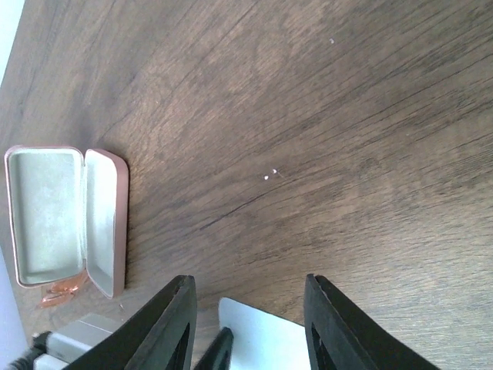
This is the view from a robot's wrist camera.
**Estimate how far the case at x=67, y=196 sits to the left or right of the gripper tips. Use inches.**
8.2 to the left

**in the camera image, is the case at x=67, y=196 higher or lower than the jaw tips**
higher

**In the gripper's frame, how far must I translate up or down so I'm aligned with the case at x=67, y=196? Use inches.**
3.4 down

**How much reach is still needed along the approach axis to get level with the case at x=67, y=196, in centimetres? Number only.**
23.1

